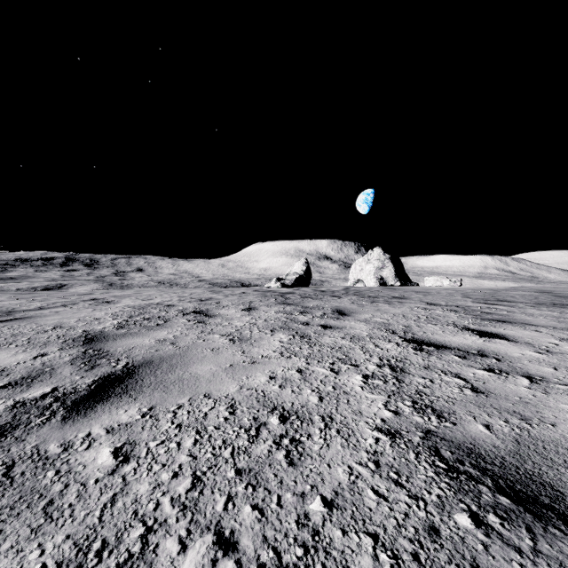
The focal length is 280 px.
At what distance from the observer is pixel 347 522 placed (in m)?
1.00

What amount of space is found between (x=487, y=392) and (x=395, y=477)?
1.23 metres

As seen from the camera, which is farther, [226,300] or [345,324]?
[226,300]

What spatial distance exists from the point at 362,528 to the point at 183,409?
1.24 m

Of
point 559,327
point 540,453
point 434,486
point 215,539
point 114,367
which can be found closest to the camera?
point 215,539

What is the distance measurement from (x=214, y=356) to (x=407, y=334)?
2.44m

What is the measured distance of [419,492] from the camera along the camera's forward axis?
44.3 inches

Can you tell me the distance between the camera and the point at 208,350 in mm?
3107

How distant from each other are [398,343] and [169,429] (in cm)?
258

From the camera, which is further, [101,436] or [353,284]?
[353,284]

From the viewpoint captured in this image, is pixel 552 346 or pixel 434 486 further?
pixel 552 346

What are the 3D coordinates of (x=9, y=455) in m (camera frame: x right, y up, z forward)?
(-1.32, -0.82, 1.36)

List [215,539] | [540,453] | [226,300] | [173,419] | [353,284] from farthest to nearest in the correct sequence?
[353,284] > [226,300] > [173,419] > [540,453] > [215,539]

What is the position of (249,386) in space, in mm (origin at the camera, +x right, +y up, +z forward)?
(-258, -774, 2145)

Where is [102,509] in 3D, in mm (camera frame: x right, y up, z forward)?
(-681, -847, 1065)

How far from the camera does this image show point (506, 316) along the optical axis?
194 inches

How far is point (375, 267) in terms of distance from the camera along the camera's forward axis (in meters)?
35.6

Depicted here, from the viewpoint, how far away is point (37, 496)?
112 cm

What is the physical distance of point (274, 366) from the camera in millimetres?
2576

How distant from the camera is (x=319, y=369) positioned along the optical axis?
2.47 metres

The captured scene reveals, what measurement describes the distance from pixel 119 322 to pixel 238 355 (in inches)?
108

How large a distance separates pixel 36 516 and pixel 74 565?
1.02 ft

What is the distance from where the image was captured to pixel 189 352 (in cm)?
302
